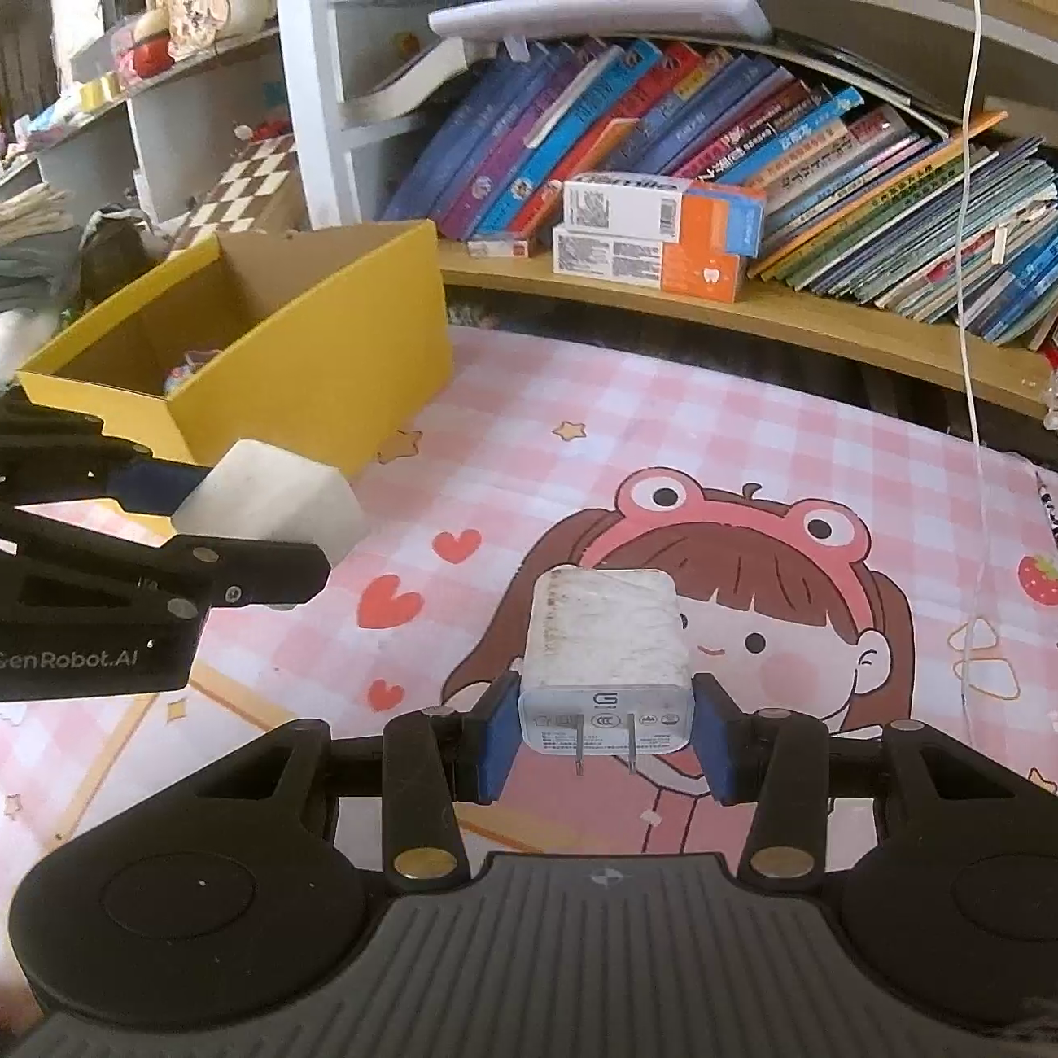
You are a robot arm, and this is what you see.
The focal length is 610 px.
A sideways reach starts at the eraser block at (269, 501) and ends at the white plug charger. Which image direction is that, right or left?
right
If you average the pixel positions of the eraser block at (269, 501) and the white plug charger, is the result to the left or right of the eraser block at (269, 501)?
right
